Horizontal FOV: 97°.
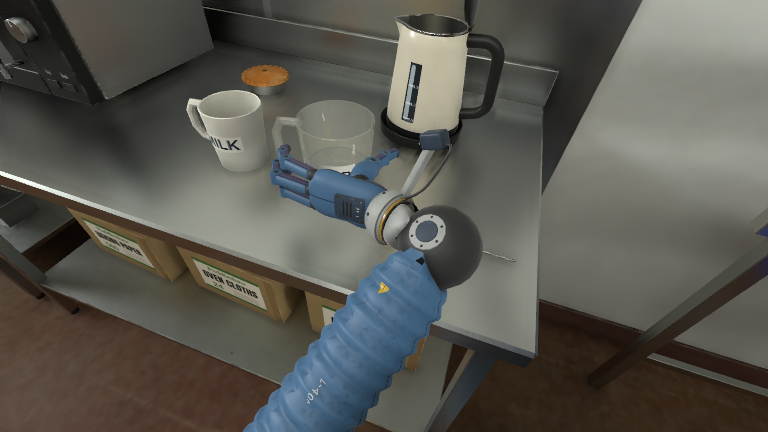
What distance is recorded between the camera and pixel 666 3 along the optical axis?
68.6 cm

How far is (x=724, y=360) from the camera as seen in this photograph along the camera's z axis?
1.262 m

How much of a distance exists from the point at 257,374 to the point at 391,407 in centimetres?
41.0

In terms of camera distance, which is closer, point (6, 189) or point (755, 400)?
point (755, 400)

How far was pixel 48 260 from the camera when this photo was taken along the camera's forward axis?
59.52 inches

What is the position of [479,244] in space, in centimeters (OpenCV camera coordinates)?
(9.2, 2.7, 32.8)

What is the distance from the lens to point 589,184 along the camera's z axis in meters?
0.995

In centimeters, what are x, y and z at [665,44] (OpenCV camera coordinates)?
(60.4, -36.8, 72.9)

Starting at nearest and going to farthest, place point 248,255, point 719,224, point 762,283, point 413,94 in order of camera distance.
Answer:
1. point 248,255
2. point 413,94
3. point 719,224
4. point 762,283

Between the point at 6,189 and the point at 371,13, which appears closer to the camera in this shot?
the point at 371,13

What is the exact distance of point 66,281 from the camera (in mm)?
1198

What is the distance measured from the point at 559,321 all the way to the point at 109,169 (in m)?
1.566

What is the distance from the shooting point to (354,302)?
1.057ft

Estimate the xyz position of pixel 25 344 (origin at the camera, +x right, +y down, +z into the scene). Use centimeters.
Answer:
(-132.0, 47.3, 125.2)

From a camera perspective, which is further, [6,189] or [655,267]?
[6,189]

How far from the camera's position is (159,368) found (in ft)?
4.003

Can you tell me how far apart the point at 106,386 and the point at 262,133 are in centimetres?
118.5

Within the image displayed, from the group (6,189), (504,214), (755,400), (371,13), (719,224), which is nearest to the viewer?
(504,214)

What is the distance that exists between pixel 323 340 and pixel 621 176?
0.981m

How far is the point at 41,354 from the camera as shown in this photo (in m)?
1.230

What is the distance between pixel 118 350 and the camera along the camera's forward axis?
4.120ft

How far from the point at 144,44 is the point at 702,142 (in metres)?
1.348

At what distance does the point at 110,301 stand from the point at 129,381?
291mm
